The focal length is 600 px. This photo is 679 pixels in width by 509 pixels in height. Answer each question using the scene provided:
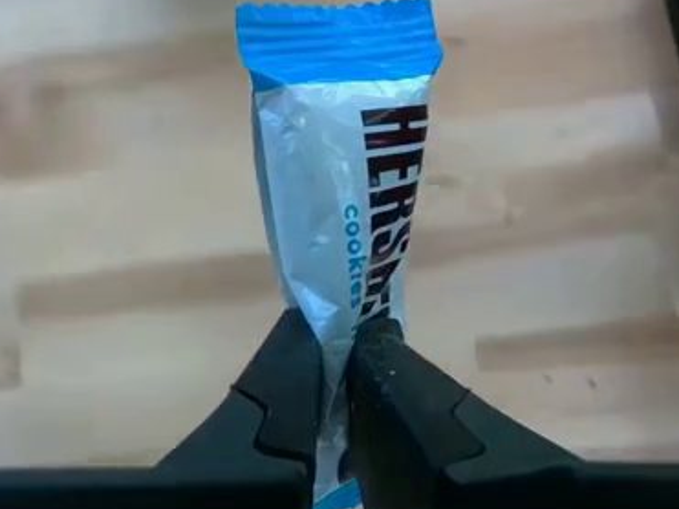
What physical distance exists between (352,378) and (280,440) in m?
0.03

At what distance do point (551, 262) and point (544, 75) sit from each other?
0.250 feet

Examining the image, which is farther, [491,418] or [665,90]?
[665,90]

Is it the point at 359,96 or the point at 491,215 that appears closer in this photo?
the point at 359,96

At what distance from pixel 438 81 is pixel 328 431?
0.18 metres

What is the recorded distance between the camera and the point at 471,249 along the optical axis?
238 millimetres

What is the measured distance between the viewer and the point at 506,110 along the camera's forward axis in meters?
0.24

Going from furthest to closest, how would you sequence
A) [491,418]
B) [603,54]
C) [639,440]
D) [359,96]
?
[603,54]
[639,440]
[359,96]
[491,418]

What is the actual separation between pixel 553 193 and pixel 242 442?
0.20 m

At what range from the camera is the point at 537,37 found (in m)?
0.25

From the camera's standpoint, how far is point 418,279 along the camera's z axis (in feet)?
0.78

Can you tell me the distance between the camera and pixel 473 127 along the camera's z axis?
24.5 cm

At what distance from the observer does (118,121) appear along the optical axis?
254 millimetres

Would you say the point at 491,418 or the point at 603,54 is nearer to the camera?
the point at 491,418

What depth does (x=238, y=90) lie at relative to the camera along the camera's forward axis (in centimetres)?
25.3

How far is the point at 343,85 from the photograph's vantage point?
0.312ft

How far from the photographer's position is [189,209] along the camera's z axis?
0.807 ft

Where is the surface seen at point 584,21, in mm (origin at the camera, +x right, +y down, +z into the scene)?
(99, -95, 250)

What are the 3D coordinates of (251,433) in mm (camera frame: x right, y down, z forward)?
(-10, 19, 65)

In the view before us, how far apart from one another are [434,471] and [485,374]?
0.18 meters

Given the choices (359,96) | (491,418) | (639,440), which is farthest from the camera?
(639,440)

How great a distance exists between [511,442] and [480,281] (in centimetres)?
17.5

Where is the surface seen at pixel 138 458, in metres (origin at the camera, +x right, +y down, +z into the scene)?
(-0.080, 0.081, 0.231)
